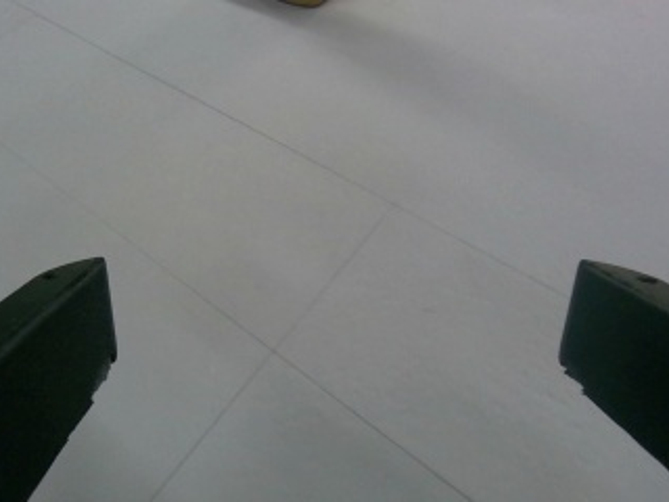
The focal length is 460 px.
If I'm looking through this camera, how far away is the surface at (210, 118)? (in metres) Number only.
0.258

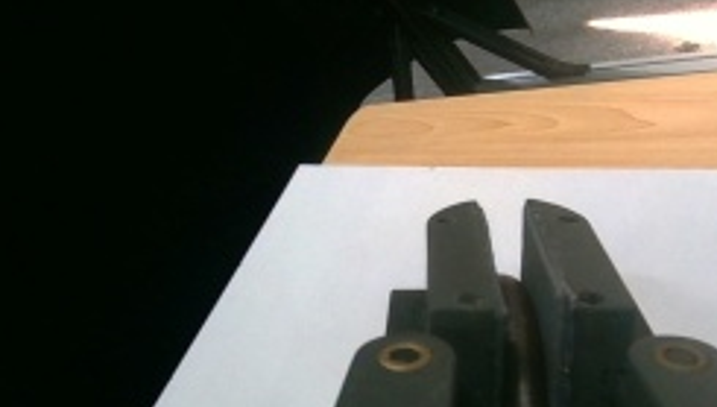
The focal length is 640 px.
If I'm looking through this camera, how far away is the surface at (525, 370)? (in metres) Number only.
0.085

